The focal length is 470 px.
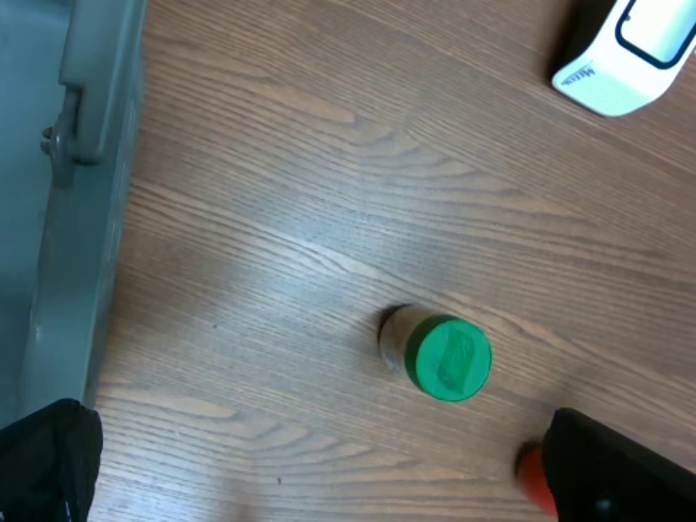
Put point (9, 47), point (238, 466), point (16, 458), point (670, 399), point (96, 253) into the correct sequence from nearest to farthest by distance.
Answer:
point (16, 458)
point (96, 253)
point (9, 47)
point (238, 466)
point (670, 399)

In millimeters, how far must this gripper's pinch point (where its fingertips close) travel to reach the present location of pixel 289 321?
328

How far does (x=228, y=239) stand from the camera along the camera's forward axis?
1.315 feet

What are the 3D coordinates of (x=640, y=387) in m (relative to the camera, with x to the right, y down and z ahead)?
(0.317, 0.138, 0.529)

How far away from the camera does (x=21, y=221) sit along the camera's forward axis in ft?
1.142

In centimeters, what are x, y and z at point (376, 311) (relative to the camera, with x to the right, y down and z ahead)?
(2.5, 4.7, 44.1)

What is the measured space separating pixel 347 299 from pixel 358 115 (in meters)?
0.167

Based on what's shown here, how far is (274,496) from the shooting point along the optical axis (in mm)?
423

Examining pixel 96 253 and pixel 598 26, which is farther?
pixel 598 26

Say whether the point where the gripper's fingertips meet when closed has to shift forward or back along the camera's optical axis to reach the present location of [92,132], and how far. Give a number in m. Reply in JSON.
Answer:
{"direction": "forward", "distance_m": 0.022}

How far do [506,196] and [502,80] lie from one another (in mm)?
112

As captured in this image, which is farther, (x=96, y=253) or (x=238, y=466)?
(x=238, y=466)

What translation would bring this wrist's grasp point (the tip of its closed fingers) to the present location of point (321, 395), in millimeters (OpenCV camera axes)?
(-18, 89, 335)

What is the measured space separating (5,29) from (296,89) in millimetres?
229

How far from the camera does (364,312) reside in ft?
1.437

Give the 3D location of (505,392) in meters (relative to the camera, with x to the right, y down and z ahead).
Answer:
(0.157, 0.132, 0.483)

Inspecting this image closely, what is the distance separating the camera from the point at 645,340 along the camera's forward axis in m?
0.528

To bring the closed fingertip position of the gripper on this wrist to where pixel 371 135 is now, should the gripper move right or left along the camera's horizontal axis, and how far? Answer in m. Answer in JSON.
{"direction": "right", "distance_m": 0.028}

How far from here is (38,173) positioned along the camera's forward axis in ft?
1.149

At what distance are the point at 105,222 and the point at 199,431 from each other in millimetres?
322

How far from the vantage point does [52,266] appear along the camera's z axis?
12.4 centimetres

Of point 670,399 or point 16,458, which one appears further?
point 670,399

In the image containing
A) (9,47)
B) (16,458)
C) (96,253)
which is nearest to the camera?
(16,458)

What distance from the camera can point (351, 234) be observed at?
0.431m

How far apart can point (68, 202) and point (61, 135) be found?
18 mm

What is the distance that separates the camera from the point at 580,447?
0.086 meters

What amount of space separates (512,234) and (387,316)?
0.152m
